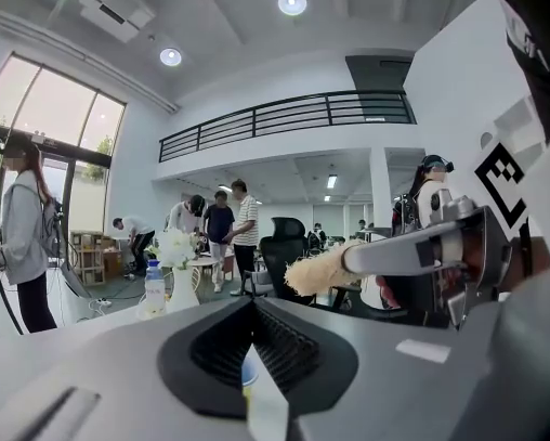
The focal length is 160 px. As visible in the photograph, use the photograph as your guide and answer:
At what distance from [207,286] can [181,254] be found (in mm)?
2698

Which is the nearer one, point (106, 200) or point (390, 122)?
point (390, 122)

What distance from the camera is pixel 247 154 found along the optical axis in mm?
3050

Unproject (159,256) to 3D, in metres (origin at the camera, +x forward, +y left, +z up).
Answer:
(0.324, 0.270, -0.087)

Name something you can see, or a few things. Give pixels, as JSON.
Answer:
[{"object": "cup", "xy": [248, 374]}]

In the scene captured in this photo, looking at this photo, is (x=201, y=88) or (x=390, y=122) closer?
(x=390, y=122)

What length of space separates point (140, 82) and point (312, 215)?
7.275 metres

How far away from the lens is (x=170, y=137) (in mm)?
3877

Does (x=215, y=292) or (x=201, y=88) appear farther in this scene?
(x=201, y=88)

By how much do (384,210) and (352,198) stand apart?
3.740 meters

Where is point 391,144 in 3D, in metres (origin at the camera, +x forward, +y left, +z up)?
(2.345, -1.966, 1.228)

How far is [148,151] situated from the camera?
3671mm

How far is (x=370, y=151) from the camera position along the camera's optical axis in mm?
2484

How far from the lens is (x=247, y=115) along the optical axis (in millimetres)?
3284

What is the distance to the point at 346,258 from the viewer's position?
141mm

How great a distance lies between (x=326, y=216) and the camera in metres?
6.483

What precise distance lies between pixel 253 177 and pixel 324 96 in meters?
2.724

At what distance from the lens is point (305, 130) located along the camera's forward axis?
273.6 centimetres
